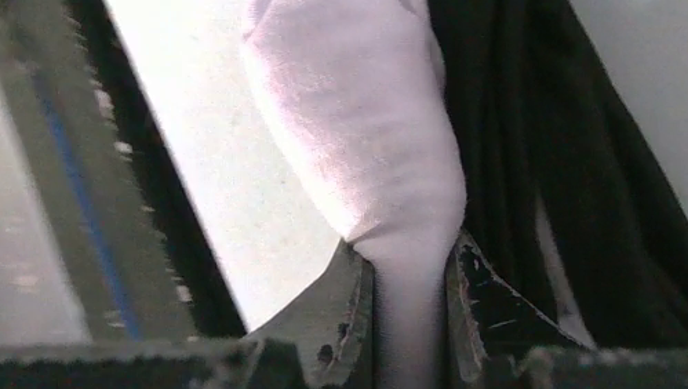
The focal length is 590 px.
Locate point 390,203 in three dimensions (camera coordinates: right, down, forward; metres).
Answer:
(0.009, 0.002, 0.115)

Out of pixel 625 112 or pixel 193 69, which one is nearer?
pixel 625 112

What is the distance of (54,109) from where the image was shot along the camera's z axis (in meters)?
0.350

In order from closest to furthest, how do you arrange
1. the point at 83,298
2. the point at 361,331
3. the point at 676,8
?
the point at 361,331
the point at 676,8
the point at 83,298

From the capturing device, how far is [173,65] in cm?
25.4

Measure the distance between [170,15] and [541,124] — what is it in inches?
6.91

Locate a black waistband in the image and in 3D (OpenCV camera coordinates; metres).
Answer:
(560,151), at (0.047, -0.009, 0.125)

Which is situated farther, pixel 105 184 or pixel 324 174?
pixel 105 184

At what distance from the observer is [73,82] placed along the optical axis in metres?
0.324

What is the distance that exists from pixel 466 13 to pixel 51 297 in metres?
0.368

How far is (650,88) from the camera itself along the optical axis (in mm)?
114

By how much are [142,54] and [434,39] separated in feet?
0.585

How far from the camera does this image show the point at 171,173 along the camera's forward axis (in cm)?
27.8

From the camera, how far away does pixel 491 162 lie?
13.0 cm

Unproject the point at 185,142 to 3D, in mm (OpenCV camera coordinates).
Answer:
(-65, -22, 258)

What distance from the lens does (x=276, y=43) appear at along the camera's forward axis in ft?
0.400

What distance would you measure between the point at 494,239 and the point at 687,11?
2.39 inches

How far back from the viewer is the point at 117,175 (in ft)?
1.005
